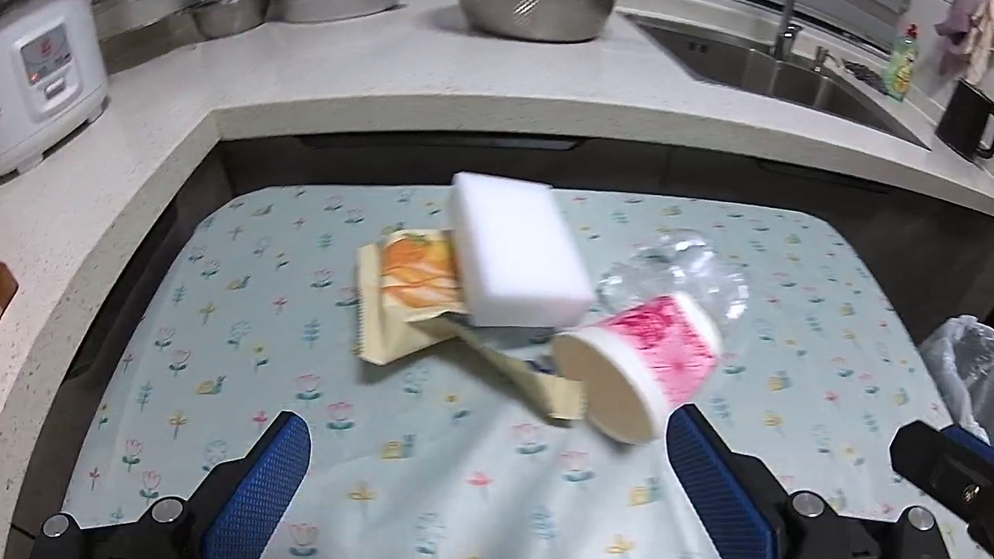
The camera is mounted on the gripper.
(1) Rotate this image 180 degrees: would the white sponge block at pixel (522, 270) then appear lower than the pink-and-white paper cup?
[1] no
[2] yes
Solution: [2]
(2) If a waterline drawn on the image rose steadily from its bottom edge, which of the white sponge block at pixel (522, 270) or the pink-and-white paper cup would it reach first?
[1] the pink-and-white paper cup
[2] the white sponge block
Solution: [1]
